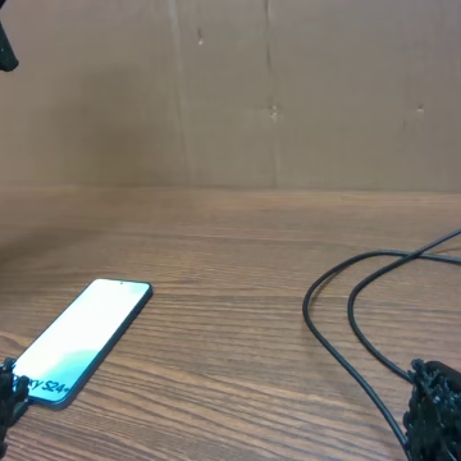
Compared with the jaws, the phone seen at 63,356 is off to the left.
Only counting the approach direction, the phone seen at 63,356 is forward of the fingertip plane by 21.0 centimetres.
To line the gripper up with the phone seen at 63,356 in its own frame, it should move 13.4 centimetres to the left and 18.1 centimetres down.
